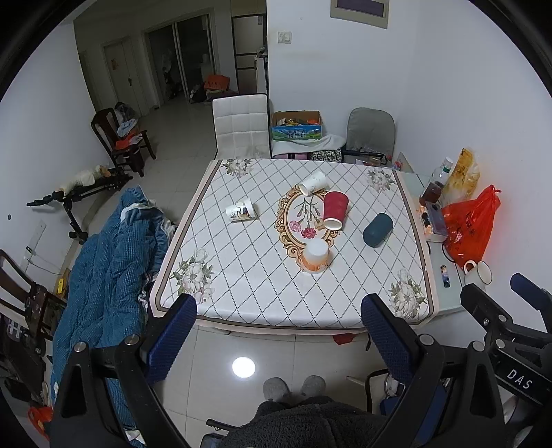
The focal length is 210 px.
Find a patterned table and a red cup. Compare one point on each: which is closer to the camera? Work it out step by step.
Patterned table: pixel (255, 286), depth: about 57.1 cm
Red cup: pixel (335, 209), depth: about 65.0 cm
Compare the depths: 57.1 < 65.0
Closer: patterned table
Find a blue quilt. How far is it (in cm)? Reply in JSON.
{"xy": [106, 261], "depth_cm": 93.4}
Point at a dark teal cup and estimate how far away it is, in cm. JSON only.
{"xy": [378, 228], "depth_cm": 60.7}
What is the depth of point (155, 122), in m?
3.108
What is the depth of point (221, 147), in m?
1.472
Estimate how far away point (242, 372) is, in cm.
100.3
